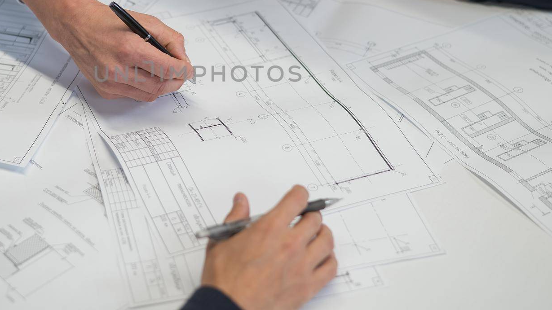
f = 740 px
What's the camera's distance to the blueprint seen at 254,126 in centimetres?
76.2
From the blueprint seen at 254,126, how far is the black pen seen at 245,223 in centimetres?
13.9
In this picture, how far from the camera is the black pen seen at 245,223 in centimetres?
64.7
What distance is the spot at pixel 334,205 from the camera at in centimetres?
69.7
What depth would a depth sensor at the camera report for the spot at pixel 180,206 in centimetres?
69.1
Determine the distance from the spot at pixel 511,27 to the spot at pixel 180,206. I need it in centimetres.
47.8
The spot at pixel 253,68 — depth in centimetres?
83.8
